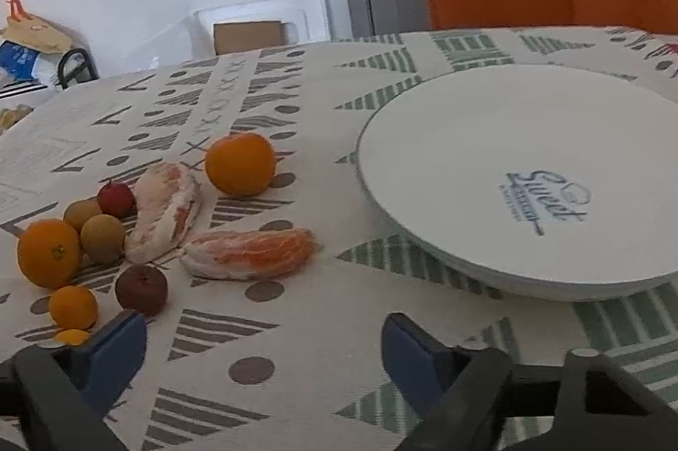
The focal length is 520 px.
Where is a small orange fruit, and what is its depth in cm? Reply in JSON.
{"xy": [241, 162], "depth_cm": 29.7}
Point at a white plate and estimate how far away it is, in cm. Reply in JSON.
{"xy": [564, 184], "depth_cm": 24.8}
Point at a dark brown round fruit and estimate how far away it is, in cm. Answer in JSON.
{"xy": [141, 287], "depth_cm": 23.7}
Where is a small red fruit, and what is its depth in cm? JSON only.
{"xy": [114, 199], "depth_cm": 31.0}
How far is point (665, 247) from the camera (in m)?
0.177
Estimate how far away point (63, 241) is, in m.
0.267
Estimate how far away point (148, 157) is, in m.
0.370
